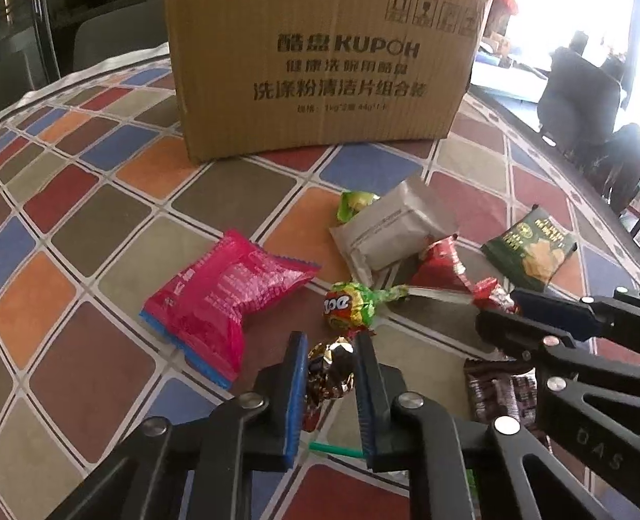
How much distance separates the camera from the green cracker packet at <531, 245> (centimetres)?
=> That's 18.3 cm.
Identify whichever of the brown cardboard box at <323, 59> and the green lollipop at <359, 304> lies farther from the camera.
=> The farther one is the brown cardboard box.
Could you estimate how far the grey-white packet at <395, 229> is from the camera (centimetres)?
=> Approximately 15.1 cm.
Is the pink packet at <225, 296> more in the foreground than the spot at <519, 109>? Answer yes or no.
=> Yes
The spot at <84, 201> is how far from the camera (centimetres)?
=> Roughly 19.5 cm.
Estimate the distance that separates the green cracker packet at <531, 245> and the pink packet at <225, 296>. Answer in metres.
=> Around 0.194 m.
